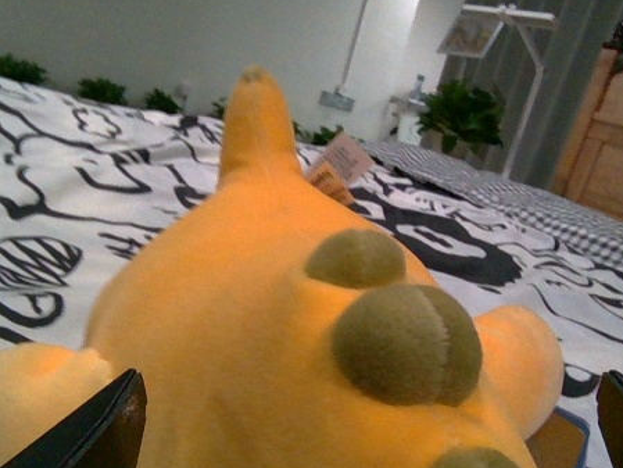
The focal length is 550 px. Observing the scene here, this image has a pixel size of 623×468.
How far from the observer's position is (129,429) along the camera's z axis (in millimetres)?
94

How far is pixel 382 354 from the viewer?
78mm

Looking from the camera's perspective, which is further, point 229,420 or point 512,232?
point 512,232

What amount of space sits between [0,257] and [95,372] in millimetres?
246

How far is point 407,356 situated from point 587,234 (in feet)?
3.290

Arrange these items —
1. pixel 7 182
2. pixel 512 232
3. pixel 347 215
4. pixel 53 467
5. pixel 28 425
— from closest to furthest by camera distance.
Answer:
1. pixel 53 467
2. pixel 28 425
3. pixel 347 215
4. pixel 7 182
5. pixel 512 232

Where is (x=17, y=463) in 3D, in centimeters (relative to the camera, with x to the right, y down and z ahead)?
(-4.0, 3.1, 7.3)

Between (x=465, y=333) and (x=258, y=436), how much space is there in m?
0.037

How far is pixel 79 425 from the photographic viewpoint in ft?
0.269

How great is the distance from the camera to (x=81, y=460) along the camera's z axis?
0.076 m

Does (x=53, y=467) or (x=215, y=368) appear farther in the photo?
(x=215, y=368)

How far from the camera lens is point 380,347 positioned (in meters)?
0.078

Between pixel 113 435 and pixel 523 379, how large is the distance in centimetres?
12.9

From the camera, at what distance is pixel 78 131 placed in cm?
70.3

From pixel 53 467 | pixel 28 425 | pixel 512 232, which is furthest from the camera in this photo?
pixel 512 232

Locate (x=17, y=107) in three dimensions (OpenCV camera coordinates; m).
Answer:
(-0.344, -0.147, 0.659)

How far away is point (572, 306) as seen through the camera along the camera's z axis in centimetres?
58.3

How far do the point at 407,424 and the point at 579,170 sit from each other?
2180mm

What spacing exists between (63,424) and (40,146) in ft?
2.005

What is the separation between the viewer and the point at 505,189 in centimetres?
127.8

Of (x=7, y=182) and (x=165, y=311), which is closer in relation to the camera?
(x=165, y=311)

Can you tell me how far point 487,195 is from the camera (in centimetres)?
117.4

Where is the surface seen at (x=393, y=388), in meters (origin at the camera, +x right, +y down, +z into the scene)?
(0.012, 0.022, 0.076)
